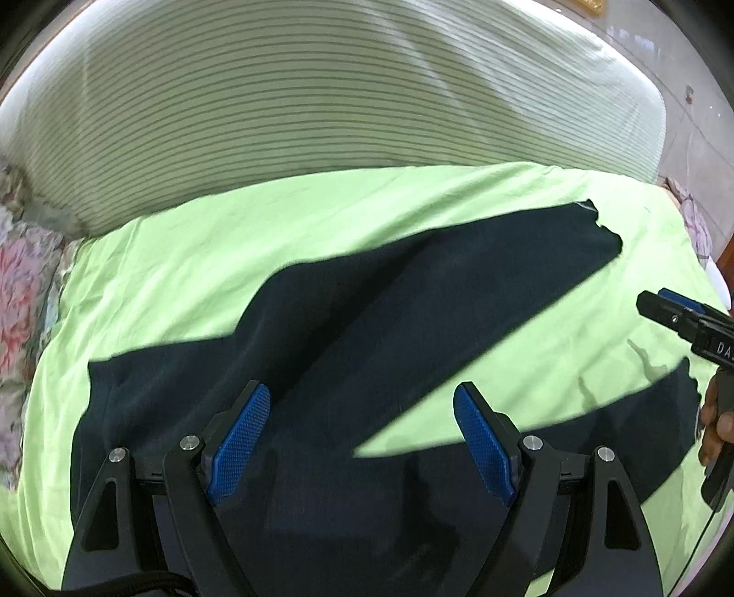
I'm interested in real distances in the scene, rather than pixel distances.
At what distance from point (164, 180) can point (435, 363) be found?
14.94 inches

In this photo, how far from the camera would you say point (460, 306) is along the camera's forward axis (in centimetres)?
26.2

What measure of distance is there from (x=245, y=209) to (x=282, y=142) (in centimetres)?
9.1

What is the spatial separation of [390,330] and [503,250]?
0.560ft

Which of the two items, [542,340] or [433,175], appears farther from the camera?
[433,175]

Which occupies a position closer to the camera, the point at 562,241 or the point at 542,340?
the point at 542,340

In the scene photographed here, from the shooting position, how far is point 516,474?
2.45 inches

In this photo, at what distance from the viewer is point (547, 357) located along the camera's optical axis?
0.23 m

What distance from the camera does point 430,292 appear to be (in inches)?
10.50

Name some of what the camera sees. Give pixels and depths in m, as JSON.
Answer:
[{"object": "dark pants", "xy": [368, 322], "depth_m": 0.248}, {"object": "lime green sheet", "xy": [321, 221], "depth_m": 0.299}, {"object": "big striped cushion", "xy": [275, 92], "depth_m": 0.230}]

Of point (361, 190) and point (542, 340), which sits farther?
point (361, 190)

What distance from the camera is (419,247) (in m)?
0.29

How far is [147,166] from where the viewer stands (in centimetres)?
24.7

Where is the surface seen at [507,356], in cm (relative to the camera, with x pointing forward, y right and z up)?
(23.4, 13.4, -4.4)

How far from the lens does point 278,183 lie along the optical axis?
320mm

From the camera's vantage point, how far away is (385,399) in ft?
0.71

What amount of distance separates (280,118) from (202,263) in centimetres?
18.4

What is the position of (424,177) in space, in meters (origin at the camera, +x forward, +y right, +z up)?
(0.333, 0.081, 0.169)
